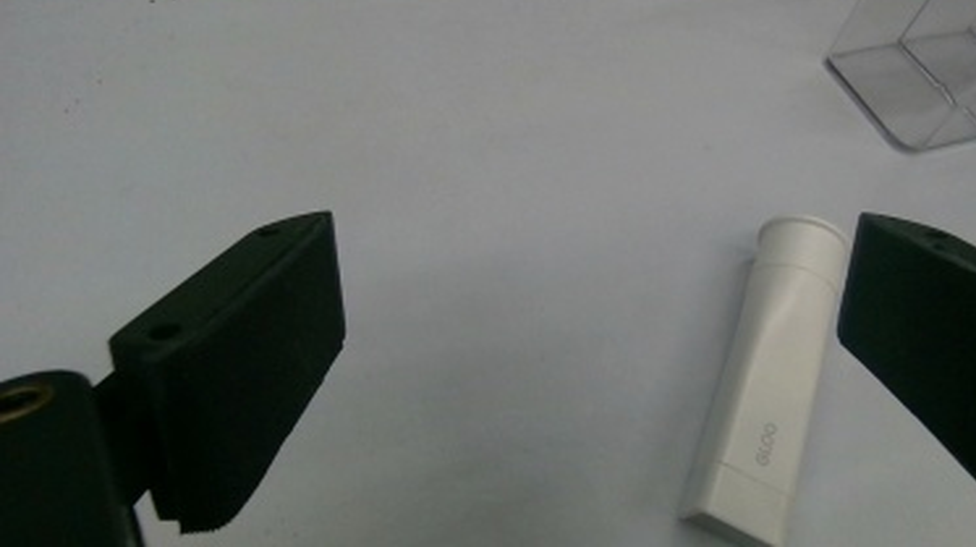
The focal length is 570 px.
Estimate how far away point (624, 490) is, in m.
0.143
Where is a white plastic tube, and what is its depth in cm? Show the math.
Position in the image: (752, 441)
Edges: (727, 368), (816, 389)
Span in pixels = √((816 - 727)² + (389 - 368)²) = 91 px
Physical span ≈ 2.2 cm
Distance = focal length · physical span / span in pixels = 570 · 2.2 / 91 = 13.8 cm
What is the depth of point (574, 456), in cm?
14.6
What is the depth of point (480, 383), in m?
0.155
